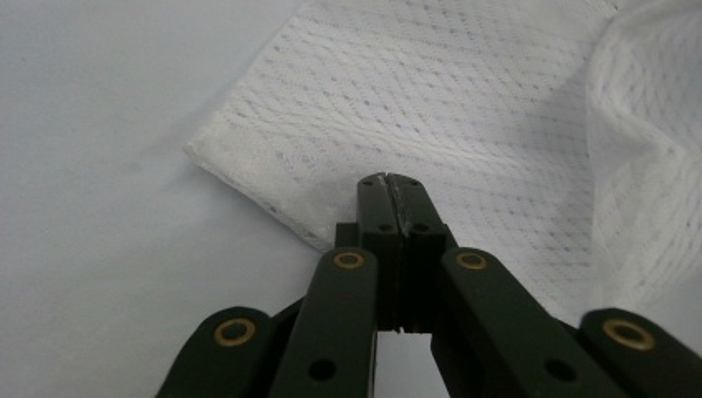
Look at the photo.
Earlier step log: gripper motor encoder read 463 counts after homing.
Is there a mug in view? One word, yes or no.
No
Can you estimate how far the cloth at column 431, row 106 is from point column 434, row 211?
6.3 cm
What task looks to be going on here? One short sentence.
The gripper seems to be handling a white mesh fabric, perhaps to pick it up or fold it.
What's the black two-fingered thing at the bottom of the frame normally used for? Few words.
gripping and holding objects
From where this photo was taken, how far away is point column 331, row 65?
12.1 cm
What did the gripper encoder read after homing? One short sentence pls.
The gripper encoder read 463 counts after homing.
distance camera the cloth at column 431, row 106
13.3 cm
